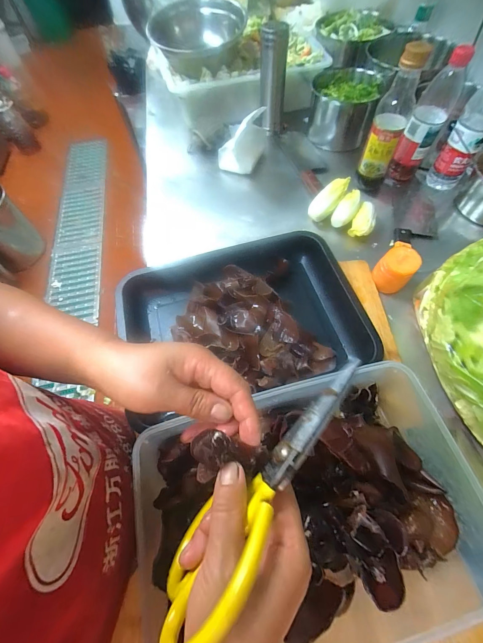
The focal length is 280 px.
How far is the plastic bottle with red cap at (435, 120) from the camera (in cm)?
59.2
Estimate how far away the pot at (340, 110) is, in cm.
73.5
